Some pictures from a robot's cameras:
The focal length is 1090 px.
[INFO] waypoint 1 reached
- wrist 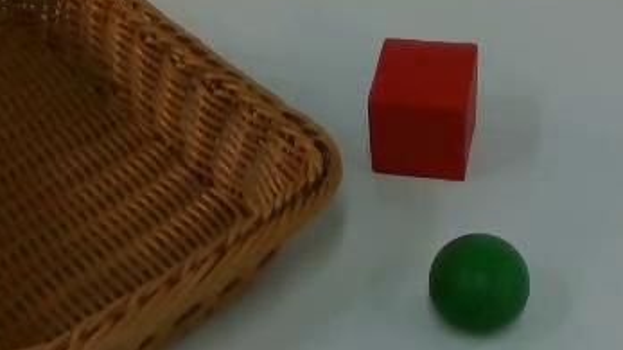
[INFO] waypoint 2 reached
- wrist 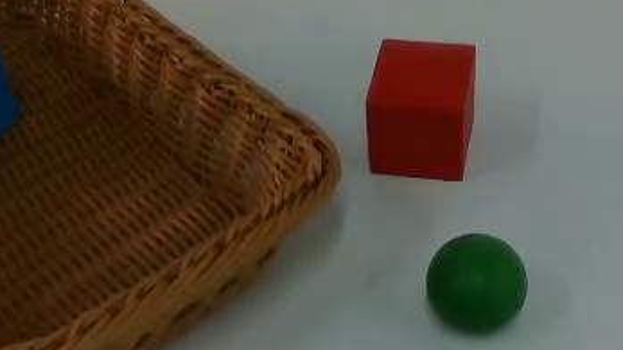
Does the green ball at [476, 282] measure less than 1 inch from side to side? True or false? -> False
